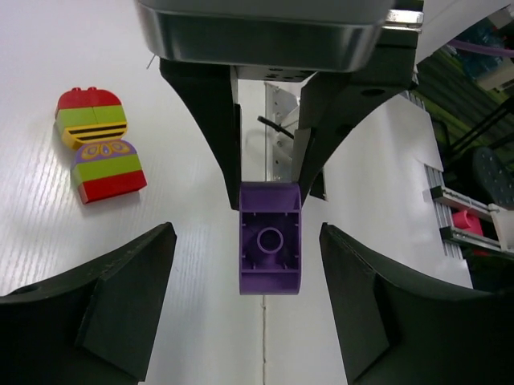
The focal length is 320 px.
Input: To line the purple brick at [270, 204] up horizontally with the lime brick at [120, 164] in the image, which way should it slide, left or right?
Output: left
Input: Pick the item nearer the photo's right edge: the lime brick at [120, 164] or the purple brick at [270, 204]?
Output: the purple brick
Input: To stretch a string straight from the camera to one object, which needs the shorter string, the lime brick at [120, 164] or the purple brick at [270, 204]?
Output: the purple brick
Input: Cutting a taut straight cable from the camera to each object, which object, the purple brick at [270, 204] or the lime brick at [120, 164], gets the longer cable?
Output: the lime brick
